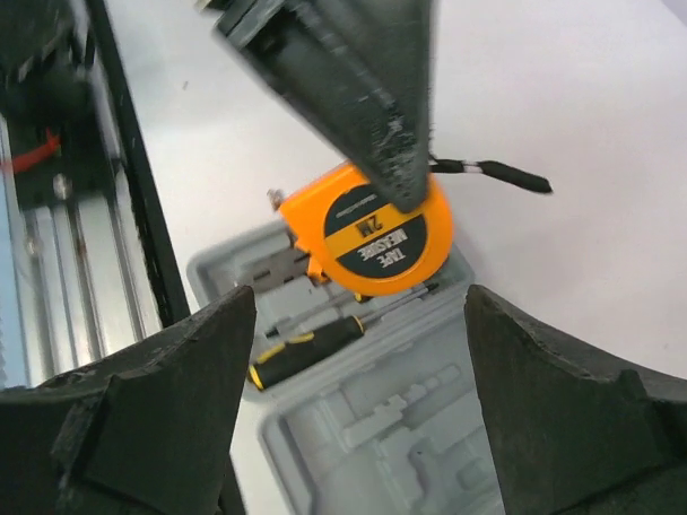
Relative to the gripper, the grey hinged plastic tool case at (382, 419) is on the right.
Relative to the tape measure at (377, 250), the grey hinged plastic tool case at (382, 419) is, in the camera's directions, 0.7 centimeters to the right, 11.9 centimeters down and 12.6 centimeters forward.
